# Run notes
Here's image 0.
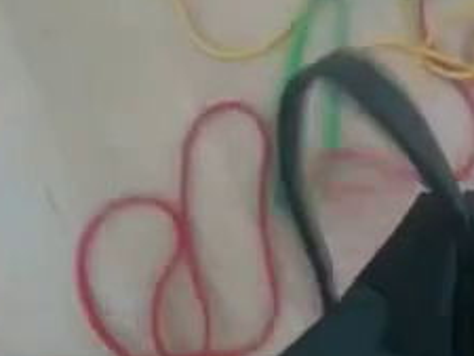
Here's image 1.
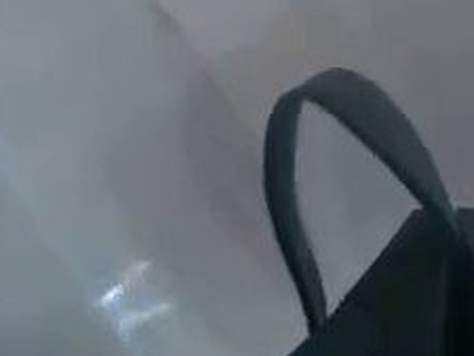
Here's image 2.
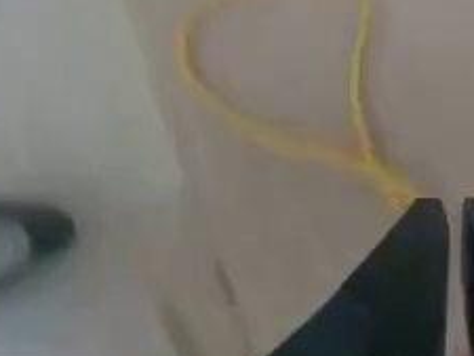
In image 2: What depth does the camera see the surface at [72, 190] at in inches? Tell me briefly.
About 6.8 inches.

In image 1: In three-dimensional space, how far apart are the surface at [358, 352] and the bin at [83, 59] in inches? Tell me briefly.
I get 3.6 inches.

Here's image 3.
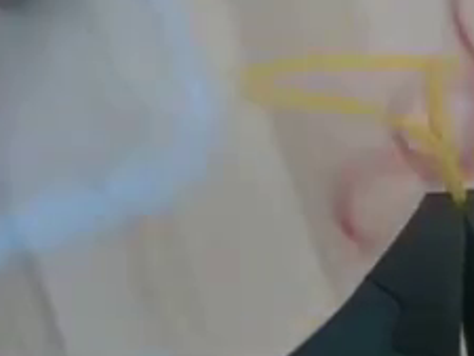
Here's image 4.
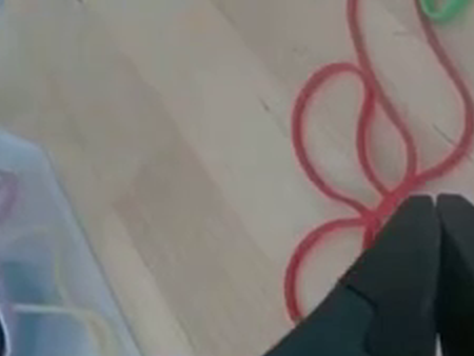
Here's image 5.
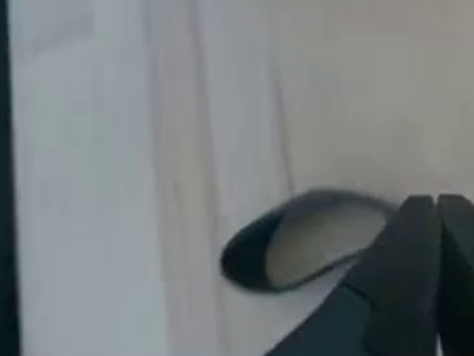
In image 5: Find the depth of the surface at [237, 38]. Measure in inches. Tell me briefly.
About 8.6 inches from the camera.

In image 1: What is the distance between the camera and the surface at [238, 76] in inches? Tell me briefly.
It's about 5.0 inches away.

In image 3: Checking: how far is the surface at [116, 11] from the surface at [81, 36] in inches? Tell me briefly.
My estimate is 0.6 inches.

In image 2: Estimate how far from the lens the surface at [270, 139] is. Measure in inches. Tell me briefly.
6.3 inches from the camera.

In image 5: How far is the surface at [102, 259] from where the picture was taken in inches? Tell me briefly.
9.5 inches, roughly.

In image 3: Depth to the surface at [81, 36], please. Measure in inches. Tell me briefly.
About 10.0 inches from the camera.

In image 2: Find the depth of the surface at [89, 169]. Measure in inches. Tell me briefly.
Looks like 6.7 inches.

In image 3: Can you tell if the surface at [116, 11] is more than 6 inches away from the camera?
Yes.

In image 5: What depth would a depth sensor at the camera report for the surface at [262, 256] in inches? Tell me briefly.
Around 7.9 inches.

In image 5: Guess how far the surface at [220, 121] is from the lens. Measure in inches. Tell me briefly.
Roughly 8.6 inches from the viewpoint.

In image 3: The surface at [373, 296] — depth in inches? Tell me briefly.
It's roughly 2.8 inches from the lens.

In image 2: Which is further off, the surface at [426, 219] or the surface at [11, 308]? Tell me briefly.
The surface at [11, 308] lies farther out.

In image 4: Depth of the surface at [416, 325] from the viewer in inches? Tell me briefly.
Depth: 2.5 inches.

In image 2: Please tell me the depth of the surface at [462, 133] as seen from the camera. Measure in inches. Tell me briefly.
The camera is 5.9 inches from the surface at [462, 133].

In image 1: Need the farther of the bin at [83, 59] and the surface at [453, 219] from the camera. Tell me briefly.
My answer is the bin at [83, 59].

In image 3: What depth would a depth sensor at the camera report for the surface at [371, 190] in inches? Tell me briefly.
About 9.9 inches from the camera.

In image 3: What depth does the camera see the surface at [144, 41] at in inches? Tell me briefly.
The camera is 10.0 inches from the surface at [144, 41].

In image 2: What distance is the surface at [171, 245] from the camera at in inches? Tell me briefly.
I'd say 6.6 inches.

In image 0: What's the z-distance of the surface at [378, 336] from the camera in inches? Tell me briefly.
Its depth is about 2.5 inches.

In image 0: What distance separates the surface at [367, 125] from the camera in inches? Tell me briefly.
That's 9.2 inches.

